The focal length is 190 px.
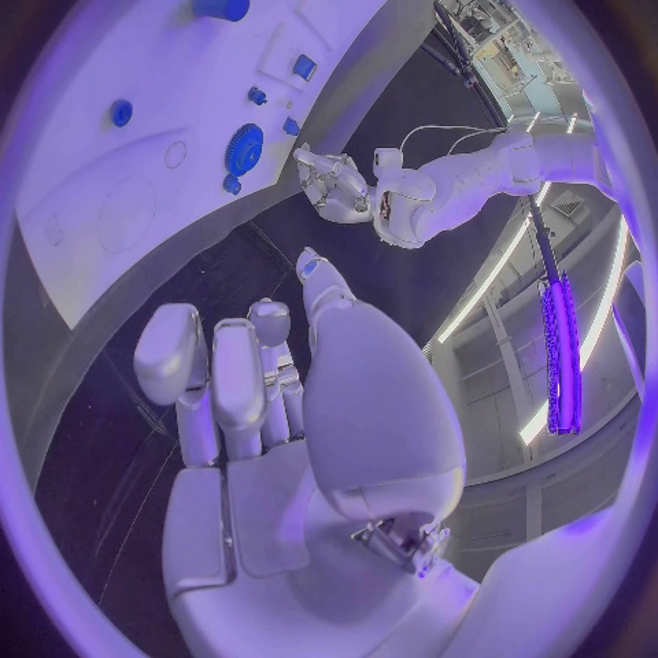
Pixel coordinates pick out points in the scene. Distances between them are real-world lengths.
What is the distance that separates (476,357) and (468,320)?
1.590ft

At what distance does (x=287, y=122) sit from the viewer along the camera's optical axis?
0.22 meters

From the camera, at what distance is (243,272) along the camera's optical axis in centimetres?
80.9

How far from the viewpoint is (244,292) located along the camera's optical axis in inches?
31.40

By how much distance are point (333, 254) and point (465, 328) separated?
8.664 ft

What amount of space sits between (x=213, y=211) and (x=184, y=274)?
1.855 ft

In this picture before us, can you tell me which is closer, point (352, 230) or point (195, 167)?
point (195, 167)

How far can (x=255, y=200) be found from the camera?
328 mm

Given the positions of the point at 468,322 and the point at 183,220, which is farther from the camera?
the point at 468,322

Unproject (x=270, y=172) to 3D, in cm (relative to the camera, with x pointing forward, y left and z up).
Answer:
(30.0, 9.9, 24.0)

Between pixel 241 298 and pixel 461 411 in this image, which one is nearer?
pixel 241 298

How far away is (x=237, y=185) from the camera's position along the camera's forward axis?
0.21 meters

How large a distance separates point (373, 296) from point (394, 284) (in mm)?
142

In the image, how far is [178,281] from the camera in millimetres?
608

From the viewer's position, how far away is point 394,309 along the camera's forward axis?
3.763 ft

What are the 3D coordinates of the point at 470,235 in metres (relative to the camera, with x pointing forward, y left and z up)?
(0.889, -0.938, 0.471)

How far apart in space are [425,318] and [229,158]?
129.9 centimetres

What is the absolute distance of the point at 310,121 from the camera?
10.76 inches

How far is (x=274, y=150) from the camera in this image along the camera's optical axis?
0.840ft

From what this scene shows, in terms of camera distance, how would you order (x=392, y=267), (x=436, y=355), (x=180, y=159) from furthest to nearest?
(x=436, y=355) > (x=392, y=267) > (x=180, y=159)

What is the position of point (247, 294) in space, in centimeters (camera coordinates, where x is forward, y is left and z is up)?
(80.4, 34.4, 12.5)

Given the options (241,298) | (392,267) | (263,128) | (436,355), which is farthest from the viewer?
(436,355)

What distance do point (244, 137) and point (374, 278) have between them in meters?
0.99
